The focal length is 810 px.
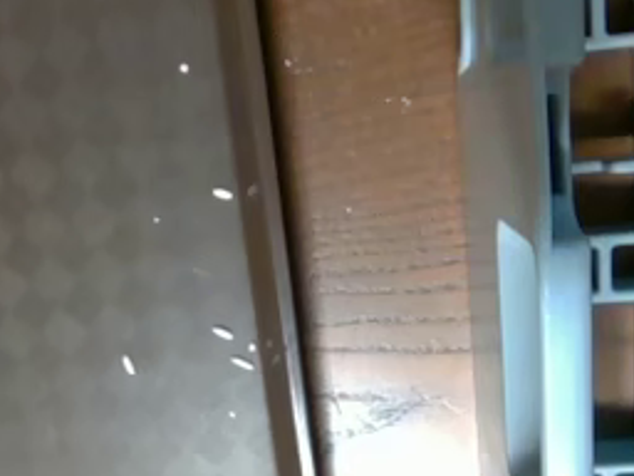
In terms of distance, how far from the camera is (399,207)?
24.3 centimetres

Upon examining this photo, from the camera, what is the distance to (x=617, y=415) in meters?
0.240

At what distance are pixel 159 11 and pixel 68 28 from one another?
0.029m

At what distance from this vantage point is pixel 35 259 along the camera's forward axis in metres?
0.255

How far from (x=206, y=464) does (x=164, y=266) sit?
6.8cm

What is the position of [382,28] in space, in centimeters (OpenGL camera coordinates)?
(1.8, 5.9, -23.4)

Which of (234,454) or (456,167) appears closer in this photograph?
(456,167)

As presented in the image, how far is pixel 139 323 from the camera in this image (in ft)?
0.836

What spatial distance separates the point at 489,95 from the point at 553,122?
0.037 m

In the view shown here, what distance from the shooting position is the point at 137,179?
9.72 inches

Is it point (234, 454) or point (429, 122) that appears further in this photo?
point (234, 454)

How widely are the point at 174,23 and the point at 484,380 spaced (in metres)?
0.139

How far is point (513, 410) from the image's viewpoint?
188mm

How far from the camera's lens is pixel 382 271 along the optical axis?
0.247m

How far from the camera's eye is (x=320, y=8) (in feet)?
0.772

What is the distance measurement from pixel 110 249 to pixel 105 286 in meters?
0.012

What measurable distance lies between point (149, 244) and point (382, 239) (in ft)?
0.237

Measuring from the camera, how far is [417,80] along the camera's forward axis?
0.236m

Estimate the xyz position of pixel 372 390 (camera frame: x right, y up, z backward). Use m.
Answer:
(0.017, -0.048, -0.254)

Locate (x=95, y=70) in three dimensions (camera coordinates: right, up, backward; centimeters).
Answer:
(-6.7, 5.0, -24.3)

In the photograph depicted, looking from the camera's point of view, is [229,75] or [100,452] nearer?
[229,75]
